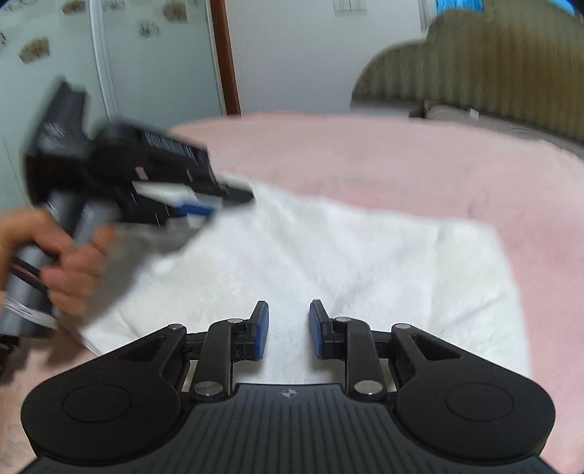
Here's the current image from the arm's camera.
[INFO] viewer distance to pixel column 234, row 36 (meters): 1.21
[INFO] less depth (pixel column 337, row 71 vs pixel column 230, row 98): pixel column 337, row 71
[INFO] pixel column 267, row 51 observed depth (meters): 1.22
[INFO] pixel column 267, row 51 / pixel column 230, row 98 distance (meters): 0.41
[INFO] pixel column 110, row 54 depth (from camera) (meters): 0.78
